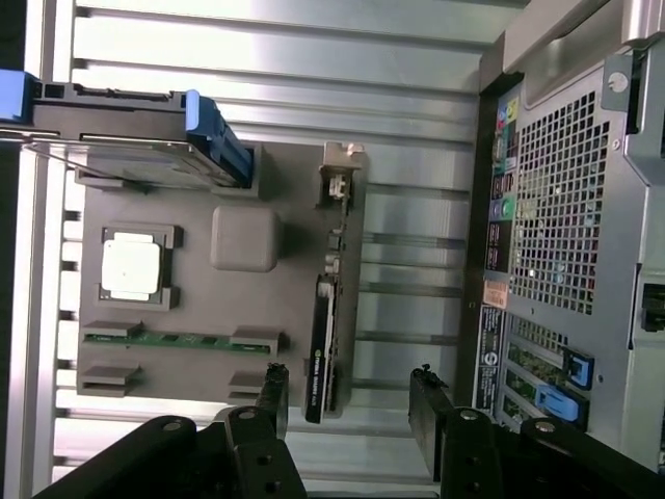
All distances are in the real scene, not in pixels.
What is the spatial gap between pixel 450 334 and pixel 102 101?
0.287 meters

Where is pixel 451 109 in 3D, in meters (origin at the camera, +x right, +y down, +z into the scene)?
(0.097, -0.117, 0.330)

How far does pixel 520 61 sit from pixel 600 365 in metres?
0.188

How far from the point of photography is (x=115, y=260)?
0.993ft

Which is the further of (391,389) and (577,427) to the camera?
(391,389)

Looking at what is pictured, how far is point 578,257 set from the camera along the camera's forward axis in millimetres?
206

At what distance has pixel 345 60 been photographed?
32.6 cm

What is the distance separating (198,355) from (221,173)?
6.28 inches

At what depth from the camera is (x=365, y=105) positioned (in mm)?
328

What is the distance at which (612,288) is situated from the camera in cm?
17.9

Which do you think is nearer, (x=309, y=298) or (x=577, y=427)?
(x=577, y=427)

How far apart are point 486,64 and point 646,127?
0.510 ft

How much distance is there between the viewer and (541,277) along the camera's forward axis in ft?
0.783

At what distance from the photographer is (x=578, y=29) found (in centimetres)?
24.3

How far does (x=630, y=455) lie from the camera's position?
0.549ft

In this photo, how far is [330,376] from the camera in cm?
25.3

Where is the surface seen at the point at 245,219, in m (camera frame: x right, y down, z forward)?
(-0.038, -0.015, 0.182)

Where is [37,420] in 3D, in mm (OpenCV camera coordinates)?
(-237, 134, 327)

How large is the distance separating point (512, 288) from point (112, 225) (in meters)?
0.292

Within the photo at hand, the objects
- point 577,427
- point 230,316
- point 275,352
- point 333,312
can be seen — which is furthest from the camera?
point 230,316

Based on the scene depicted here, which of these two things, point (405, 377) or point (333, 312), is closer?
point (333, 312)

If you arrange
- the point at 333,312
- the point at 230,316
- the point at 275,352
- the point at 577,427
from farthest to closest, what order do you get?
1. the point at 230,316
2. the point at 275,352
3. the point at 333,312
4. the point at 577,427

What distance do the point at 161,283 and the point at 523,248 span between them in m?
0.258
